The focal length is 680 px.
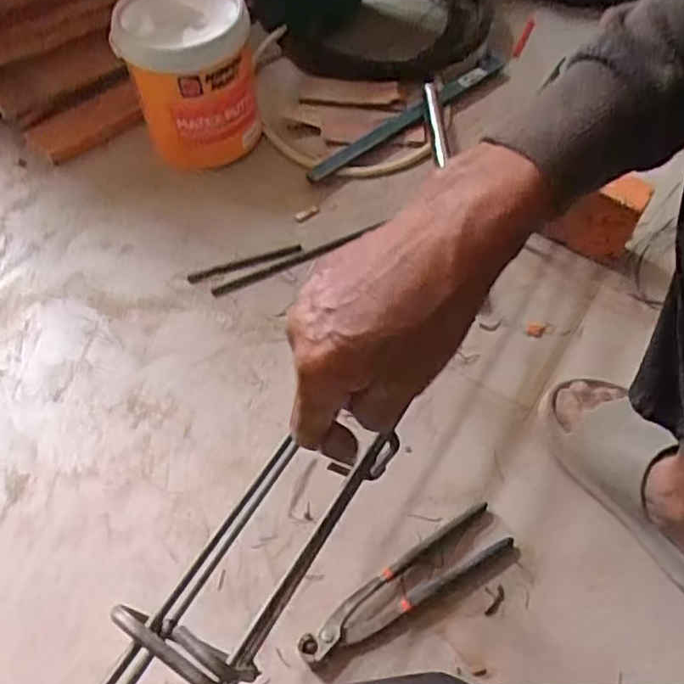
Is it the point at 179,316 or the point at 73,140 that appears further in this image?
the point at 73,140

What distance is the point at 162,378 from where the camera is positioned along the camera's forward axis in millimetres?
718

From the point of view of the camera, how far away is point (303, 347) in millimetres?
302

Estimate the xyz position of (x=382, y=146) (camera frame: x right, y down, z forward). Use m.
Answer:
(0.054, -0.256, 0.911)

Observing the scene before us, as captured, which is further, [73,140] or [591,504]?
[73,140]

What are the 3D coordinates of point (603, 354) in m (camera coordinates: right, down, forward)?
(0.299, 0.014, 0.760)

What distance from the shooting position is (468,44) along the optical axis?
38.94 inches

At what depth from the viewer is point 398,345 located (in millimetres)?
298

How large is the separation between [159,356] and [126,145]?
311mm

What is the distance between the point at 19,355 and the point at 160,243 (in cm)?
20.8

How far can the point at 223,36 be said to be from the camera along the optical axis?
2.651 ft

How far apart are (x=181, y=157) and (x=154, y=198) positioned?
7.9 cm

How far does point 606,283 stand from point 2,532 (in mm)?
699

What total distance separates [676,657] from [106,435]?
0.576m

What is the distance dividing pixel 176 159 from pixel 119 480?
17.29 inches

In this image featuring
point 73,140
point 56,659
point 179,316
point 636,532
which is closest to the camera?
point 56,659

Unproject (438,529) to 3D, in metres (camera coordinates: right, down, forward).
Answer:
(0.092, 0.179, 0.631)

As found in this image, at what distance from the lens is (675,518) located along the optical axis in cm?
57.3

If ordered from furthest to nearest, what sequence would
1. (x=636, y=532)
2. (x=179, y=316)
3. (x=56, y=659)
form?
(x=179, y=316), (x=636, y=532), (x=56, y=659)

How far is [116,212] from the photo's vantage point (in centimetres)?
83.9

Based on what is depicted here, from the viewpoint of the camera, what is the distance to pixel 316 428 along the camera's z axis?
327 millimetres

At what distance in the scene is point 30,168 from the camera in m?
0.895

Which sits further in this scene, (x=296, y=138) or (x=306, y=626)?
(x=296, y=138)
